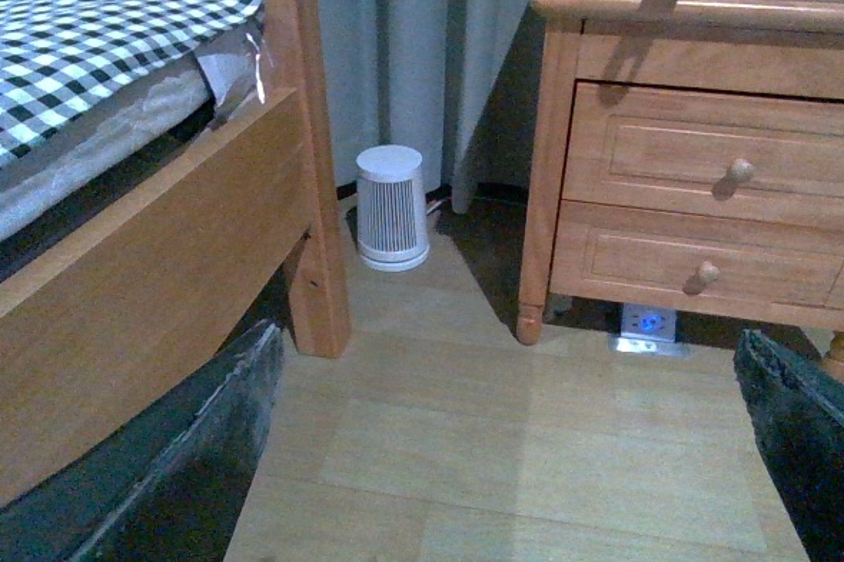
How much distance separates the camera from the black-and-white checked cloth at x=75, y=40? 358 mm
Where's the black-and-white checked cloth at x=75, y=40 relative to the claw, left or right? left
